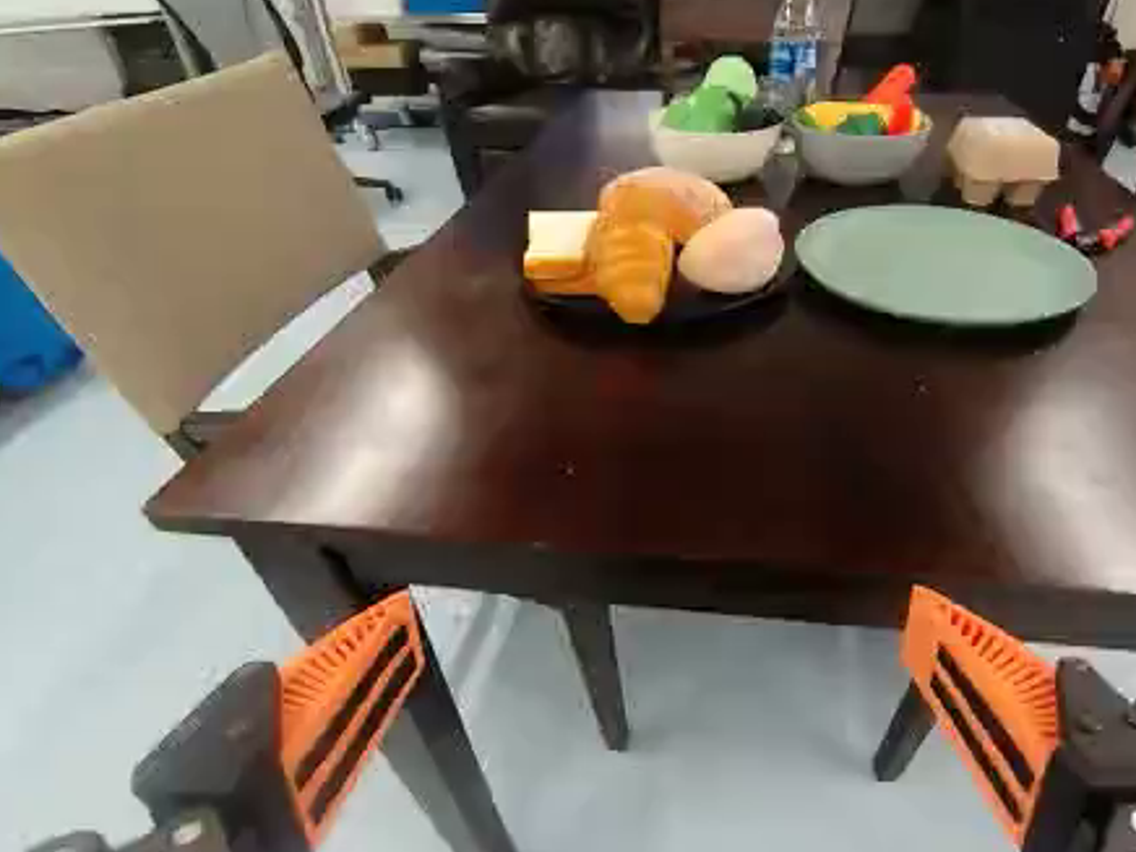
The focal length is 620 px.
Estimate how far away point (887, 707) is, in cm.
103.6
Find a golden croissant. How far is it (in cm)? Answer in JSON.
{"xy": [634, 274], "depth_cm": 45.7}
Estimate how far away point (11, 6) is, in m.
3.29
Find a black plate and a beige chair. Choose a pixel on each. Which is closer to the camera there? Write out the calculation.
Black plate: at (710, 311), depth ≈ 49.3 cm
Beige chair: at (170, 225), depth ≈ 60.1 cm
Compare the depths: 49.3 < 60.1
Answer: black plate
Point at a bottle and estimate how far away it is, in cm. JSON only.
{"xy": [795, 45], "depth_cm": 79.9}
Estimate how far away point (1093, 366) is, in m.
0.46
